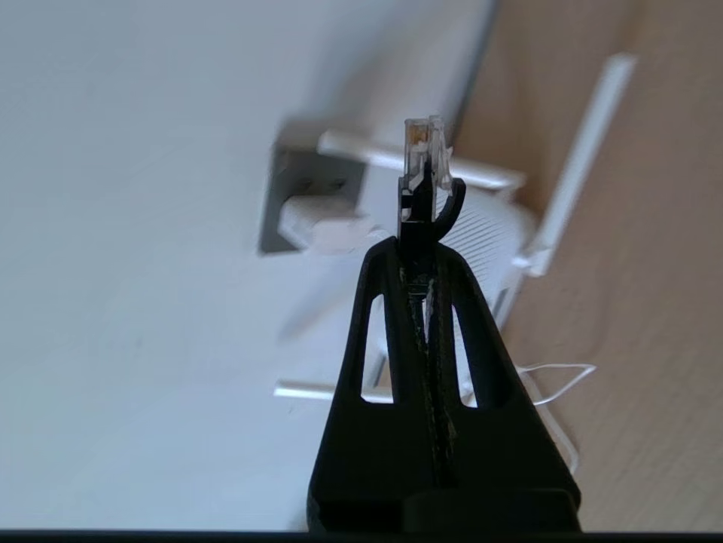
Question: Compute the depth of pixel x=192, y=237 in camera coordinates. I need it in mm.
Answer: The depth is 361 millimeters.

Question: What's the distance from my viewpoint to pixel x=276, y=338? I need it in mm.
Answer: Estimated at 458 millimeters.

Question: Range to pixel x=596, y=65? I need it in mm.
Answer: Looks like 360 millimeters.

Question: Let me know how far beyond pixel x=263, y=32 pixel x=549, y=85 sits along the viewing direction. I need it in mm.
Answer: Roughly 71 millimeters.

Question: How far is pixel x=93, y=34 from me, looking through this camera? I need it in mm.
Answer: Close to 270 millimeters.

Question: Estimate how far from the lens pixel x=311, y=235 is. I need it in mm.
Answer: Looks like 372 millimeters.

